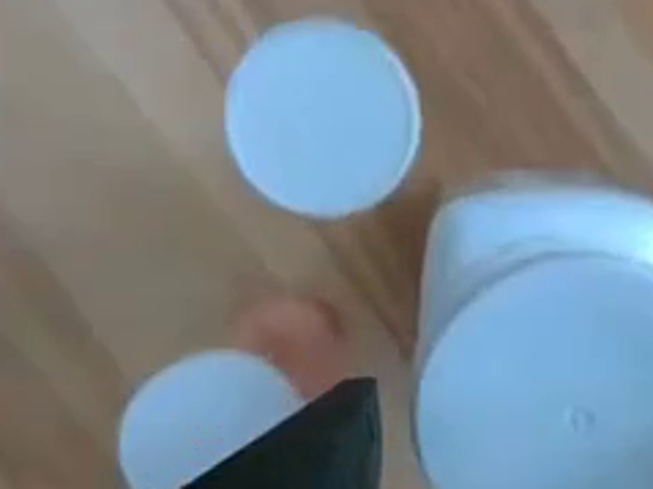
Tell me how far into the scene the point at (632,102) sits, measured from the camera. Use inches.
about 6.7 inches
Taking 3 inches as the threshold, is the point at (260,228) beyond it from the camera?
yep
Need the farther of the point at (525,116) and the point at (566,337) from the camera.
the point at (525,116)
